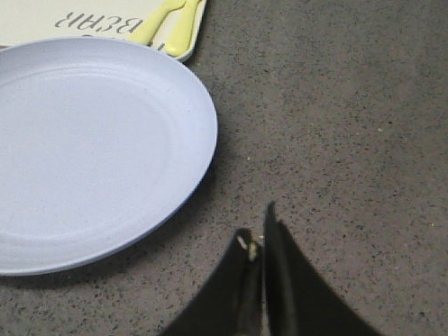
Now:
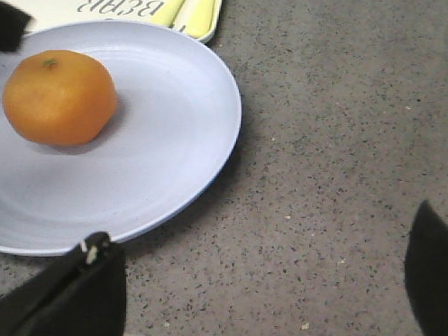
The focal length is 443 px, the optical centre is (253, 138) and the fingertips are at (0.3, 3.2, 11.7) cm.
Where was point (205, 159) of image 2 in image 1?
[179, 178]
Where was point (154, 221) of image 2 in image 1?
[126, 240]
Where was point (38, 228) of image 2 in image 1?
[7, 247]
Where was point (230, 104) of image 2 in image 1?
[206, 124]
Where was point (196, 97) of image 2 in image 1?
[173, 116]
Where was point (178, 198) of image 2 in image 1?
[151, 218]
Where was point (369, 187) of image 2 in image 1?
[341, 208]
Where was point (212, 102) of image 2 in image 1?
[189, 121]
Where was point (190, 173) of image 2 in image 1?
[164, 192]
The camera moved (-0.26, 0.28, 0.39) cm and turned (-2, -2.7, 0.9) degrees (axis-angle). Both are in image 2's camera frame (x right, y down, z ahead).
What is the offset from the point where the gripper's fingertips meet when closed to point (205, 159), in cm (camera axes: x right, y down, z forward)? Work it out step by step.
In image 1: (179, 178)
Lens distortion: small
Corrected for the turn = (179, 178) rotated by (2, 2.7, -0.9) degrees = (201, 163)
Parallax in x = 201 − 205 = -4 px, too small to triangulate
Estimated depth ≈ 32.4 cm
Right of the camera = (x − centre x) × depth / focal length = (205 − 253) × 32.4 / 443 = -3.5 cm
Down from the camera = (y − centre y) × depth / focal length = (159 − 138) × 32.4 / 443 = 1.5 cm
Offset = (right, down, depth) − fingertips = (-3.5, 1.5, 32.4) − (0.3, 3.2, 11.7) = (-3.8, -1.7, 20.7) cm
If I closed now, would that point be between the fingertips? no
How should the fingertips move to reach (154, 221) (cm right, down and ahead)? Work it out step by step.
In image 1: (126, 240)
Lens distortion: small
Corrected for the turn = (126, 240) rotated by (2, 2.7, -0.9) degrees = (151, 224)
Parallax in x = 151 − 154 = -3 px, too small to triangulate
Estimated depth ≈ 26.5 cm
Right of the camera = (x − centre x) × depth / focal length = (154 − 253) × 26.5 / 443 = -5.9 cm
Down from the camera = (y − centre y) × depth / focal length = (221 − 138) × 26.5 / 443 = 5.0 cm
Offset = (right, down, depth) − fingertips = (-5.9, 5.0, 26.5) − (0.3, 3.2, 11.7) = (-6.2, 1.8, 14.8) cm
If I closed now, would that point be between the fingertips? no
